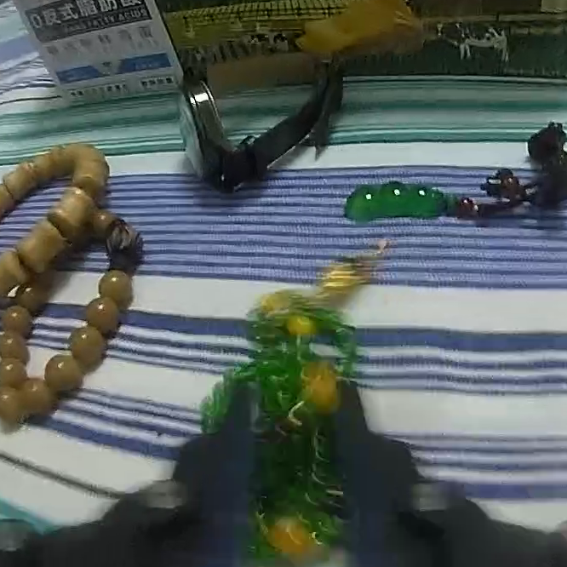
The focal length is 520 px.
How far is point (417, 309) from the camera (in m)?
0.142
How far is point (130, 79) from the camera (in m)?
0.249
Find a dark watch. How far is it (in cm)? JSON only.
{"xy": [224, 164], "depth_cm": 18.0}
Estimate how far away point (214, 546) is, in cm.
7.4
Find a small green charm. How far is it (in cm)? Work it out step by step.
Position in the image: (394, 199)
Edges: (346, 204), (449, 196)
Size in the image = sqrt((449 - 346)^2 + (204 - 196)^2) = 103 px
Real size: about 3.4 cm
Distance from the camera = focal length * real size / size in the image = 520 * 3.4 / 103 = 17.2 cm
